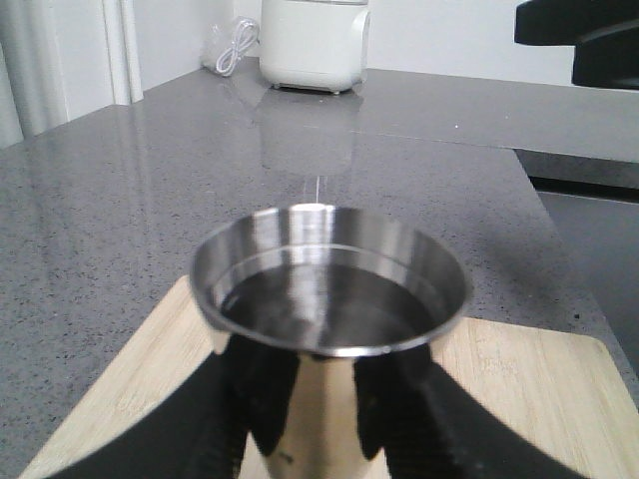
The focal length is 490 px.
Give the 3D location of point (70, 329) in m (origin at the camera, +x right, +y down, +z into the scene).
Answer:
(-0.156, 0.069, 0.311)

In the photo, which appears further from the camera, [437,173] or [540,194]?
[540,194]

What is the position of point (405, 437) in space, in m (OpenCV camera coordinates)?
(0.016, 0.042, 0.095)

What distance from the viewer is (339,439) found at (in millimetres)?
84

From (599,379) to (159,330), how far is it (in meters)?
0.253

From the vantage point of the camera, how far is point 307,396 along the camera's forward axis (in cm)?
7.5

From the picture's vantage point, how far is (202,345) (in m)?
0.280

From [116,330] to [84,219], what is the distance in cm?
17.0

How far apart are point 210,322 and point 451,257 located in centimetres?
4.7

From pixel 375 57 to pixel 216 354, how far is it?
1253 mm

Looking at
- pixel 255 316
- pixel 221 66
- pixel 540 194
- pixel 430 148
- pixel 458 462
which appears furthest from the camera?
pixel 221 66

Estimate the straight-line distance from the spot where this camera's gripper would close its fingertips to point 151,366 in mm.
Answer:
177

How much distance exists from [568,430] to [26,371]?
289mm

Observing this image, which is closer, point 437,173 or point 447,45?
point 437,173

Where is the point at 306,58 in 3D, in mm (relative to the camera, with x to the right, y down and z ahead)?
(-27, -304, 928)

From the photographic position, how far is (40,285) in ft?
1.151

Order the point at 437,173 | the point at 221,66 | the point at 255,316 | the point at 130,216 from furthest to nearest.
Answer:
the point at 221,66 > the point at 437,173 > the point at 130,216 > the point at 255,316

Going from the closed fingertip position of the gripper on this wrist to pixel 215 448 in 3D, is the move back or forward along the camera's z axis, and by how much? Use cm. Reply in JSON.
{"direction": "back", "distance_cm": 2.8}

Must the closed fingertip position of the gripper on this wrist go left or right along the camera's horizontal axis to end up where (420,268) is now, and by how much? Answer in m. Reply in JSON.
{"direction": "right", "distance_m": 0.022}

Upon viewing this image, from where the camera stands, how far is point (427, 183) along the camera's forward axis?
584 millimetres

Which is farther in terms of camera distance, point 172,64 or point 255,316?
point 172,64

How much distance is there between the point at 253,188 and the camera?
53.4cm

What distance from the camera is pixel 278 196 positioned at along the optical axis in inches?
20.49

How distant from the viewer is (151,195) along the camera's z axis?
498mm

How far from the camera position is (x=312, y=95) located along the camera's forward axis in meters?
0.960

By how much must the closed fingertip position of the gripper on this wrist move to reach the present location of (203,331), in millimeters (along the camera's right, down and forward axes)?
(-69, 33, 175)

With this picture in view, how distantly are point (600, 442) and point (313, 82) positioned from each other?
0.813 metres
